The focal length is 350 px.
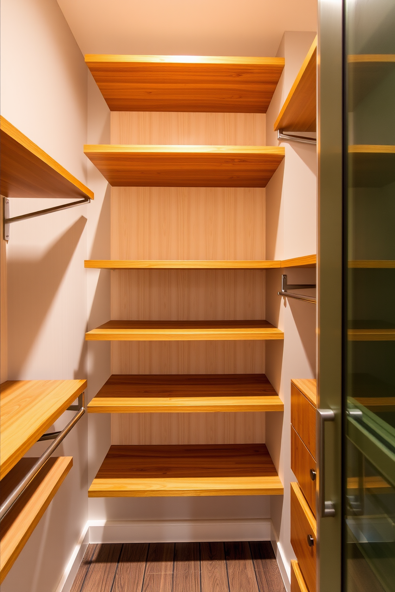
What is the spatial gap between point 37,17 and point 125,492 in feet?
6.20

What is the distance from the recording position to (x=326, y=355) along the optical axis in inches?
29.2

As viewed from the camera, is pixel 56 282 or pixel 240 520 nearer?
pixel 56 282

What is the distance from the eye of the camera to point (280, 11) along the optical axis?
1.50 metres

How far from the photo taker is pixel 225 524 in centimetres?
187

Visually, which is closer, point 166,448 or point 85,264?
point 85,264

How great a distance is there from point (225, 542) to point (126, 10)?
8.56 feet

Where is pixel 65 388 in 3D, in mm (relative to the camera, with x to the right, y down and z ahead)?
(-429, 300, 1129)

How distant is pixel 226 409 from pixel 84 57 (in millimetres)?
1693

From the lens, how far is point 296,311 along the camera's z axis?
153cm

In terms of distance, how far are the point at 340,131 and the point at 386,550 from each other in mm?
770

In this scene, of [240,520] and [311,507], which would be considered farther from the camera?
[240,520]

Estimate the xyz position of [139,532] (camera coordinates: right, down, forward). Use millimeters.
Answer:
(-311, 1266, 1859)

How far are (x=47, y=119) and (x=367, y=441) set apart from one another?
150 cm

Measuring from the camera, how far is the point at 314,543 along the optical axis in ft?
3.40

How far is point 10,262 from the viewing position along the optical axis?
3.72 feet

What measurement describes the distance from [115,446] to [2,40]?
1.78 metres

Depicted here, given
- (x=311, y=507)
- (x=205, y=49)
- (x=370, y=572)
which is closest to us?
(x=370, y=572)

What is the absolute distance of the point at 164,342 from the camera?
1.90m

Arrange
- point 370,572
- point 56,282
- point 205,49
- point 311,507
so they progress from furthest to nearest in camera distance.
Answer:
1. point 205,49
2. point 56,282
3. point 311,507
4. point 370,572

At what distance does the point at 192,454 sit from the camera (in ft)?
5.85

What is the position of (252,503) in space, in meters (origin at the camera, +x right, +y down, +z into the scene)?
(0.30, 1.13, 1.90)

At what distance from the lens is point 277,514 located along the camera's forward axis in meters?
1.71
